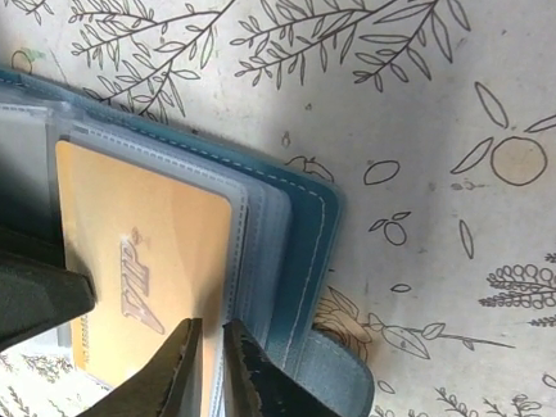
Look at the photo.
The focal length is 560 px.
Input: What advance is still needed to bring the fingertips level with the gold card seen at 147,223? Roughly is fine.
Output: 2 cm.
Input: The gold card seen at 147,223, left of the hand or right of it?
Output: I'd say left.
